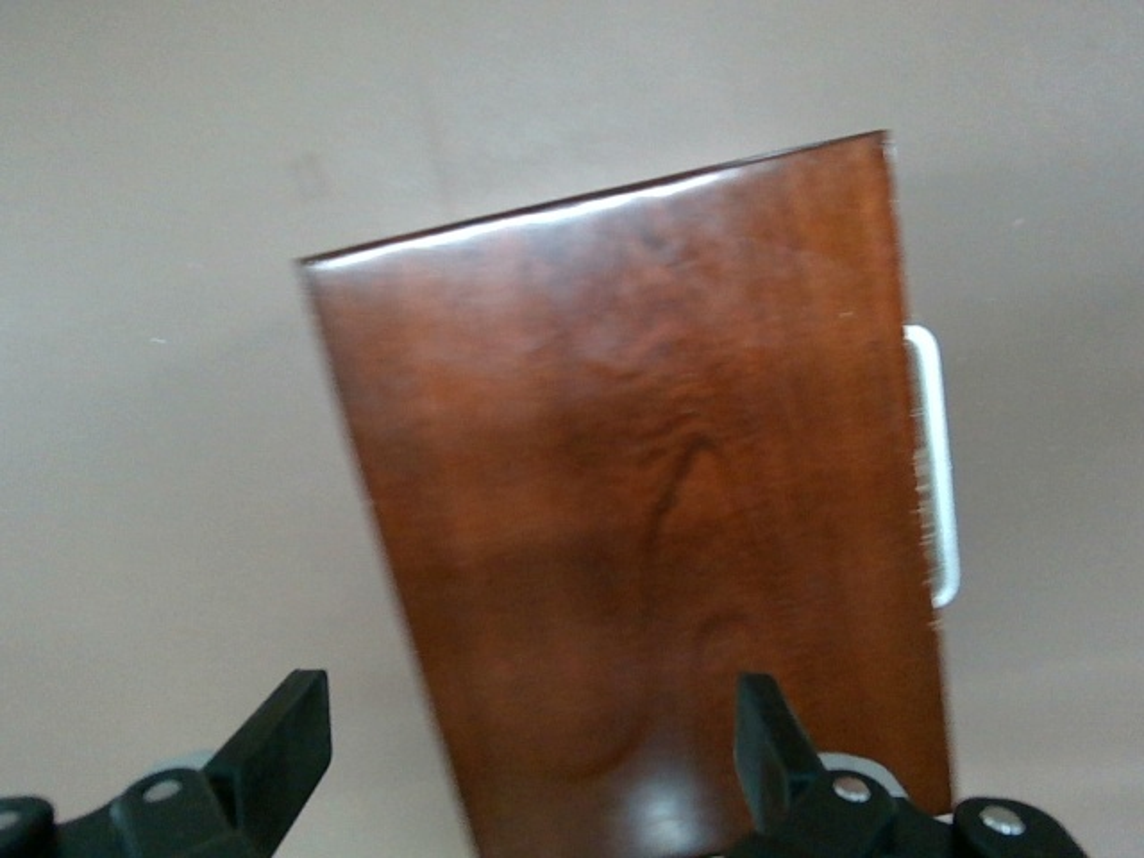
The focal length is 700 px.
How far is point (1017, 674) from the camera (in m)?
0.573
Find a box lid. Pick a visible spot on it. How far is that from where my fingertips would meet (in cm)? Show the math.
Where the fingertips would meet: at (534, 698), depth ~ 16.4 cm
Box lid: at (662, 519), depth ~ 32.3 cm
Forward = object depth - fingertip depth = 32.3 - 16.4 = 15.9 cm
Right of the fingertips ~ 5.0 cm
Down from the fingertips ~ -2.4 cm
Distance = sqrt(forward**2 + right**2 + down**2) = sqrt(15.9**2 + 5.0**2 + (-2.4)**2) = 16.8 cm
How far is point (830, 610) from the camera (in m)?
0.332
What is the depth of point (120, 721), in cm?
58.7
